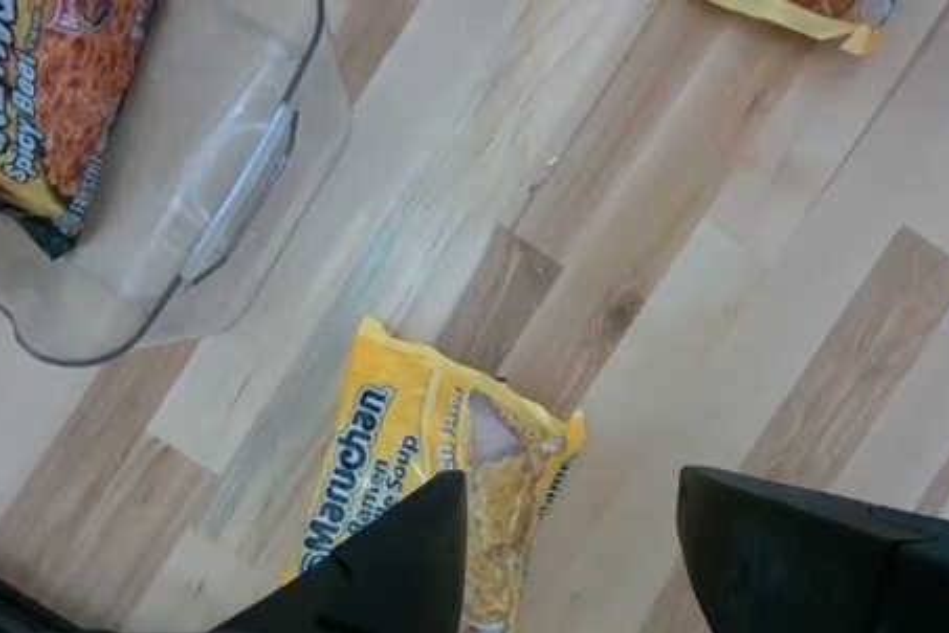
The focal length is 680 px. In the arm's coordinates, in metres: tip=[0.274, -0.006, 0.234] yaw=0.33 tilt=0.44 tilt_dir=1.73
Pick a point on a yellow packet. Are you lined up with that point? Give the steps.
Yellow packet: at (497, 510)
Where the gripper would land: (499, 464)
Error right in the image: about -0.001 m
Error up in the image: about -0.021 m
Image right, in the arm's axes = (cos(yaw), sin(yaw)) = (cos(0.33), sin(0.33)) = (0.946, 0.324)
Image up, in the arm's axes = (-sin(yaw), cos(yaw)) = (-0.324, 0.946)
Move = error right * image right + error up * image up = -0.001 * (0.946, 0.324) + (-0.021) * (-0.324, 0.946) = (0.006, -0.020) m
Target = tip + move = (0.274, -0.006) + (0.006, -0.020) = (0.280, -0.026) m
Distance to move = sqrt(0.006^2 + (-0.020)^2) = 0.021 m
Lined up (within 0.02 m)? 0.021 >= 0.02, so no
